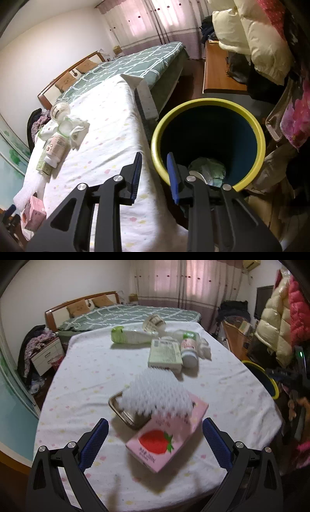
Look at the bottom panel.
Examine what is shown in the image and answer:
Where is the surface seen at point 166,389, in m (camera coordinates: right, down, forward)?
(0.017, 0.003, 0.156)

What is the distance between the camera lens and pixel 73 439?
154 millimetres

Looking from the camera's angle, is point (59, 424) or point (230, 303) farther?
point (230, 303)

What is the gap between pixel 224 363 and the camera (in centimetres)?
31.5

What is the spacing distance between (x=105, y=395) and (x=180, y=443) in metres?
0.166

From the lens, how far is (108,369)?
28.2 centimetres

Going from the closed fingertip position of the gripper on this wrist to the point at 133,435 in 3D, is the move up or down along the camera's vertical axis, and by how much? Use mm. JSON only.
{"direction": "down", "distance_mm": 38}

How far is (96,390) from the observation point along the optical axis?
9.14 inches

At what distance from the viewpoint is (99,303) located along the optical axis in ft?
6.354

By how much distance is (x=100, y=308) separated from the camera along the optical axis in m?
1.843

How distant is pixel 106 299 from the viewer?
2.016 metres

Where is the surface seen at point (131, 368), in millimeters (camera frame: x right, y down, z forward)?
(-54, -47, 284)

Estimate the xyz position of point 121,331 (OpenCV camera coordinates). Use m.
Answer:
(-0.103, -0.177, 0.337)

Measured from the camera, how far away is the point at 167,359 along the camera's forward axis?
0.846 feet

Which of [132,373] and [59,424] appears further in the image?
[132,373]

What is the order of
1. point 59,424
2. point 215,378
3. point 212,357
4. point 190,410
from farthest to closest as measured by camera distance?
1. point 212,357
2. point 215,378
3. point 59,424
4. point 190,410

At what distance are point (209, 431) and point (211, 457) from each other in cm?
8.8

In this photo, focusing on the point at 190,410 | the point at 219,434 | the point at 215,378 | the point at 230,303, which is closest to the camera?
the point at 219,434

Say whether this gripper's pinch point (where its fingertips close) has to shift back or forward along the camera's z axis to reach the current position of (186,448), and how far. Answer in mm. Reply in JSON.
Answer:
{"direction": "forward", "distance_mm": 25}

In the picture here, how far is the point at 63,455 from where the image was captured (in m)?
0.051

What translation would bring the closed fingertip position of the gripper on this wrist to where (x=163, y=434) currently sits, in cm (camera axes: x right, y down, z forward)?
(1.1, 2.0, 0.3)

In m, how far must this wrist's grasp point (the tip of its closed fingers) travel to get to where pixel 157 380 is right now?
0.067

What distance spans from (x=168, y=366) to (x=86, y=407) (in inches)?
7.40

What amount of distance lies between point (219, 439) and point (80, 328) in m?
1.789

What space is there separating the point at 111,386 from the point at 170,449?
176 millimetres

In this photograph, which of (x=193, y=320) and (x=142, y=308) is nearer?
(x=193, y=320)

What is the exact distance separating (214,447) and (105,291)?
3355mm
